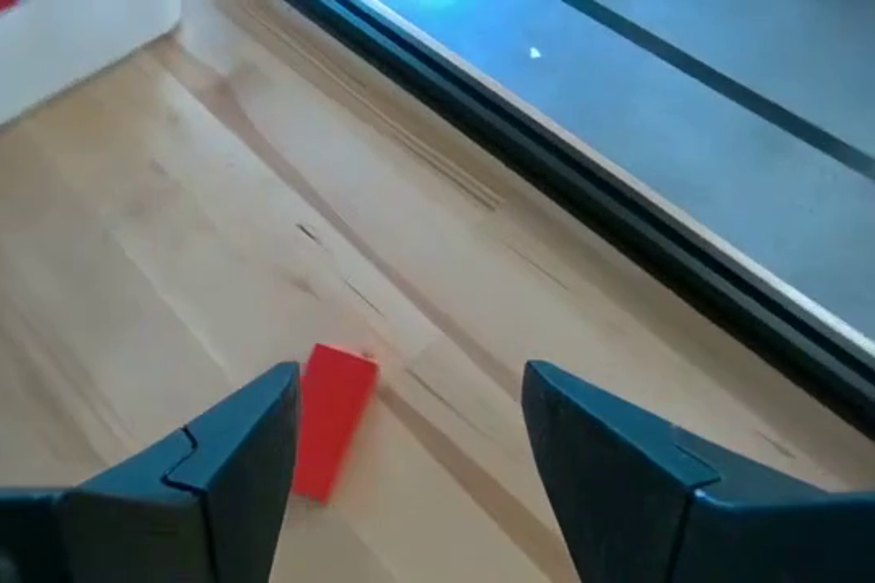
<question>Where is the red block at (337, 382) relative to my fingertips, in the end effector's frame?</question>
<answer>Left by 2.4 centimeters, then down by 6.1 centimeters, then forward by 10.4 centimeters</answer>
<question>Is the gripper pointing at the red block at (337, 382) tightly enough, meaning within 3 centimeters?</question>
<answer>Nope</answer>
